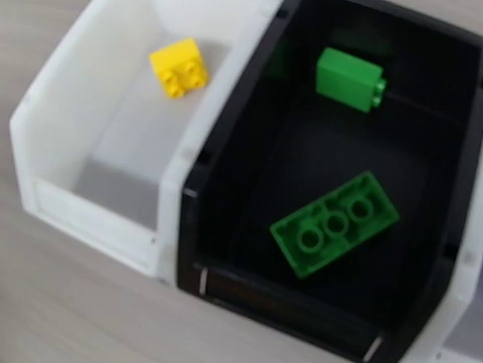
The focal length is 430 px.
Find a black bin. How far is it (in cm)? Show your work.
Pixel: (281, 303)
Edges: (218, 115), (466, 219)
Apparent span = sqrt((466 - 218)**2 + (219 - 115)**2) = 269 px
True span ~ 11.9 cm
Distance = focal length * true span / apparent span = 430 * 11.9 / 269 = 19.0 cm
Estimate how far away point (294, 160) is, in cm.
25.9
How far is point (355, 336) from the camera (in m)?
0.19
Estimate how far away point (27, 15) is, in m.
0.33
